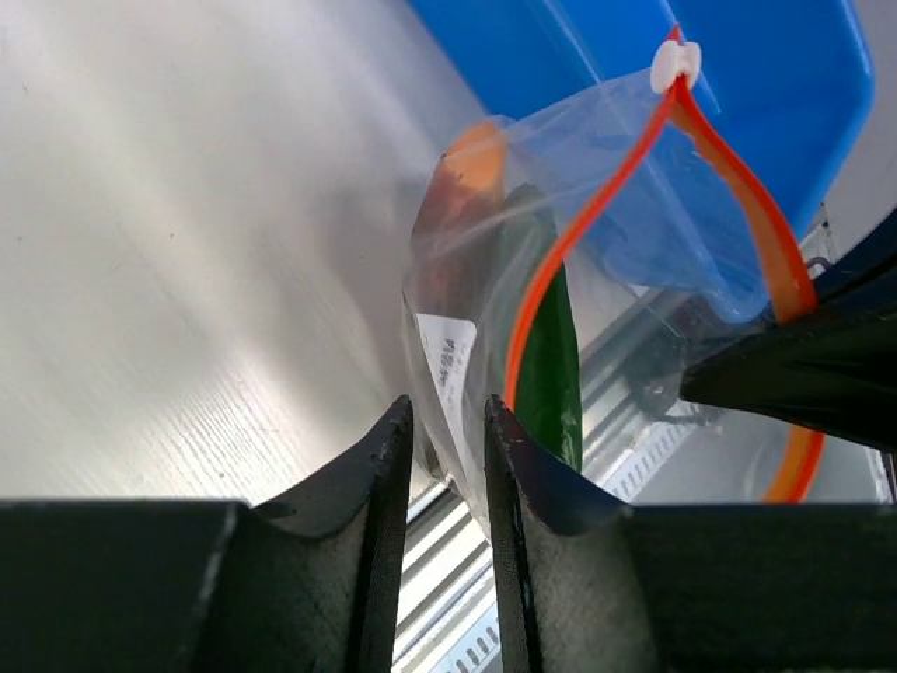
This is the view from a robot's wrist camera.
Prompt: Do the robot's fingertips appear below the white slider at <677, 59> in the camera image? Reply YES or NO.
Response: YES

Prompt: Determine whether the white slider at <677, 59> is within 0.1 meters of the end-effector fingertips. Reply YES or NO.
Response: NO

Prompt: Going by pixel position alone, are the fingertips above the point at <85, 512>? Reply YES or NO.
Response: YES

